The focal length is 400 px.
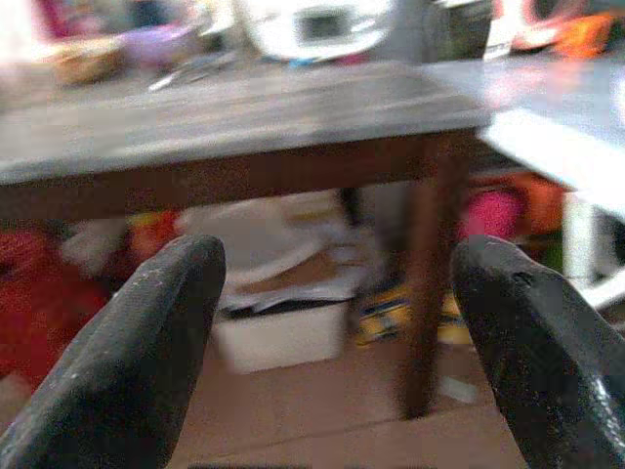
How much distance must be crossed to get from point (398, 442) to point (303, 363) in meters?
0.302

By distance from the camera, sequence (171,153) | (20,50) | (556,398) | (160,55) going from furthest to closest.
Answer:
(160,55) > (20,50) > (171,153) > (556,398)

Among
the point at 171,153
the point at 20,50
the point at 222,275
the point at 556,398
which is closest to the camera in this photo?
the point at 556,398

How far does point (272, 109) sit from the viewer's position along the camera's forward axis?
0.538 meters

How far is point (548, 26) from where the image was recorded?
73.3 cm

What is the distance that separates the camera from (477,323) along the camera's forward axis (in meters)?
0.087

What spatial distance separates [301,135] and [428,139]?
0.533ft

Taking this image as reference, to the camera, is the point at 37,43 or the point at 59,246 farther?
the point at 59,246

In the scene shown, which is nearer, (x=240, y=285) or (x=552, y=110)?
(x=552, y=110)

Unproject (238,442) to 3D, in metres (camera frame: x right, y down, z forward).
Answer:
(-0.175, 0.462, 0.890)

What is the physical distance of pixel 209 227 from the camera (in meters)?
1.079

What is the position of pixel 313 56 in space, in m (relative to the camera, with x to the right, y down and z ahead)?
(-0.006, -0.348, 0.775)

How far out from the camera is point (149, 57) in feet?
2.728

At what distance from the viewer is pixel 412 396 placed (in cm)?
86.1

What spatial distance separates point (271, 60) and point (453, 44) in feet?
1.500

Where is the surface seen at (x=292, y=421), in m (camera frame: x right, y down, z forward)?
(-0.057, 0.429, 0.919)

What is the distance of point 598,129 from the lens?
39.0 cm

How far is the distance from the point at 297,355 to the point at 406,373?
324 mm

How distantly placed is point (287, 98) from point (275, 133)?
145mm

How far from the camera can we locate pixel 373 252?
1014mm

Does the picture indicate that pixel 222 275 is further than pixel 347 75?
No

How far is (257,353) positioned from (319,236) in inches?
13.08

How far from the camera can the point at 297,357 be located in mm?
1043
